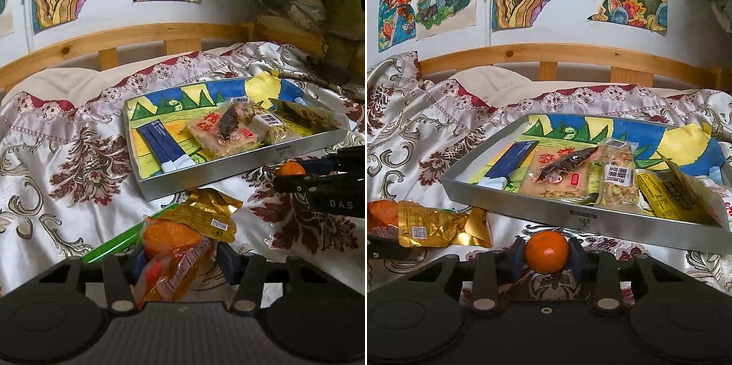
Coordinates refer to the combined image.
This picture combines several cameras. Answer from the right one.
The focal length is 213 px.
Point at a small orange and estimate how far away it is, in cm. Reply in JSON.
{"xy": [547, 251], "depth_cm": 13.0}
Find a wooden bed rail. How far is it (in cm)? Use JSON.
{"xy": [544, 56], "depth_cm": 47.9}
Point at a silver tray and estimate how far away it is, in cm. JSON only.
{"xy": [600, 220], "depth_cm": 17.4}
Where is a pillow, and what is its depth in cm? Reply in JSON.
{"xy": [493, 81], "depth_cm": 49.6}
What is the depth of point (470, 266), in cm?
8.8
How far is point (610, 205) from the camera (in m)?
0.185
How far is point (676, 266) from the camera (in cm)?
14.7
